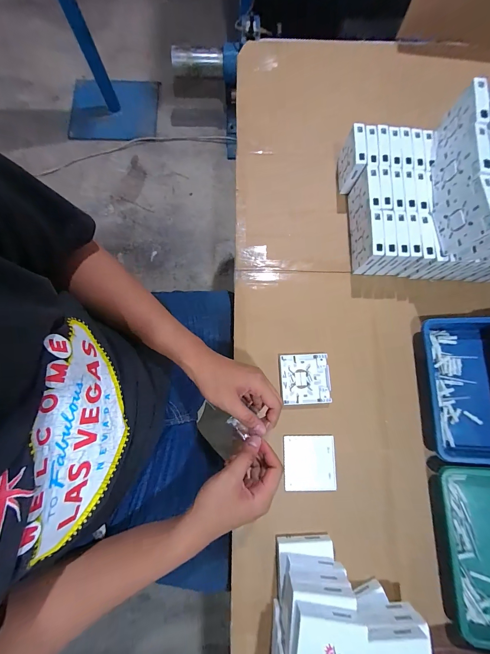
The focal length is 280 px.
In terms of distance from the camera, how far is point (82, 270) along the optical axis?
36.0cm

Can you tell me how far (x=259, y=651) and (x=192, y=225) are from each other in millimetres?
1384

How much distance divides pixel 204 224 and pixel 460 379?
3.910ft

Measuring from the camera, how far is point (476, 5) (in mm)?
632

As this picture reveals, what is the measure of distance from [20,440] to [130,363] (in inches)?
6.60

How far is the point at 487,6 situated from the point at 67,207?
3.274 feet

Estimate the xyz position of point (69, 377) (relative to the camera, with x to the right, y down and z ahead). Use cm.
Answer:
(-17.1, 4.9, 27.0)

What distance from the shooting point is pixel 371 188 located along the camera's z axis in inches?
19.40

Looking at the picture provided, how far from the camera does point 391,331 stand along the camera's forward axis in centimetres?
55.8

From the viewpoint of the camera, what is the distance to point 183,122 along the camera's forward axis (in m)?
1.500

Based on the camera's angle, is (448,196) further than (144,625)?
No

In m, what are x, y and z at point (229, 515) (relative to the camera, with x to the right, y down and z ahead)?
(-0.019, 0.225, 0.331)

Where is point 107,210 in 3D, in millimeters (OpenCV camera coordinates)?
(-684, -579, 1381)

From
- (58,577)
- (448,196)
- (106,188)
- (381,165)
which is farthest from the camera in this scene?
(106,188)

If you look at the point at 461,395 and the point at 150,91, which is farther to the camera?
the point at 150,91

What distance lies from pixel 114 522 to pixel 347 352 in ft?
1.648

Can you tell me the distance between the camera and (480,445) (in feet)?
1.511

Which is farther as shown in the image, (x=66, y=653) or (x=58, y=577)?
(x=66, y=653)

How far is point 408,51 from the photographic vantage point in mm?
661

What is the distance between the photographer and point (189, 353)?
38.0cm

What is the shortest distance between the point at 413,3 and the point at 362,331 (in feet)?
2.567

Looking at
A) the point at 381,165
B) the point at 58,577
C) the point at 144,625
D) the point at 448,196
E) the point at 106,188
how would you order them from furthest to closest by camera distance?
the point at 106,188
the point at 144,625
the point at 381,165
the point at 448,196
the point at 58,577

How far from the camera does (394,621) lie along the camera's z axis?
380 mm
